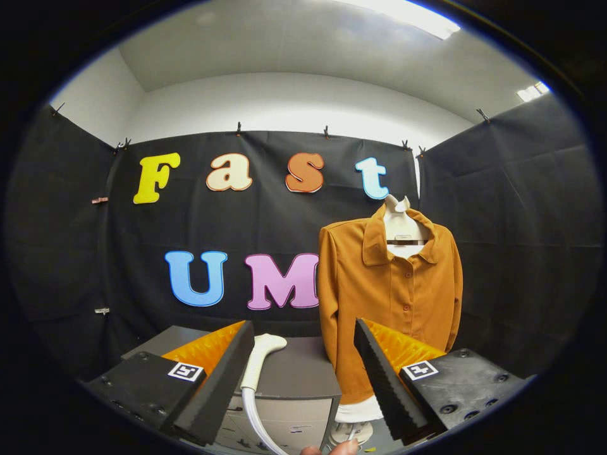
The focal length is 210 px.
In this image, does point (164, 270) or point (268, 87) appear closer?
point (164, 270)

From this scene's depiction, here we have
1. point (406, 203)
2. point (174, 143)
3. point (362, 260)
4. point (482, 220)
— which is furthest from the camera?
point (174, 143)

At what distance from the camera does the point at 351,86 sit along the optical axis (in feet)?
4.097

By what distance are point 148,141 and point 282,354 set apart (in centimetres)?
140.4

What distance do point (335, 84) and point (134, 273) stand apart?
1965 mm

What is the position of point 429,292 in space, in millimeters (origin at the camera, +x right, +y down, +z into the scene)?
(331, 191, 445)

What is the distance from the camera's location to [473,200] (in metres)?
0.761

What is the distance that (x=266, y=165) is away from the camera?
3.334ft

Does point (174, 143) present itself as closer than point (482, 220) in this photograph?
No

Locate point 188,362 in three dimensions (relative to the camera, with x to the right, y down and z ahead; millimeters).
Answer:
(-60, 79, 72)

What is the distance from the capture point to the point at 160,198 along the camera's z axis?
0.871 metres

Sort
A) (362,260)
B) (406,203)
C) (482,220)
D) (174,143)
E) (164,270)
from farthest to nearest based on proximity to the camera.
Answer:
(174,143), (164,270), (482,220), (406,203), (362,260)

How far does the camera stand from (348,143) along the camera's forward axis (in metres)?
1.130

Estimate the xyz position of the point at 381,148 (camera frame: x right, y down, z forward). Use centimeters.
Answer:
(49.9, -59.2, 118.1)

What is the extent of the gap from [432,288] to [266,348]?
18.58 inches

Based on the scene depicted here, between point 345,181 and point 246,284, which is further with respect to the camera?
point 345,181

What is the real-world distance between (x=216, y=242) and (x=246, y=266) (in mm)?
192

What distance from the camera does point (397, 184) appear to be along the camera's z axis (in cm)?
116.7

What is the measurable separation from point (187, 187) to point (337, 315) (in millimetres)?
941

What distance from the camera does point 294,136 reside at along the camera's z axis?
1.066 m

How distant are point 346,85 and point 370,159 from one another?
832 mm

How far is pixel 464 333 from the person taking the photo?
2.023ft

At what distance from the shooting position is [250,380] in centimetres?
29.7
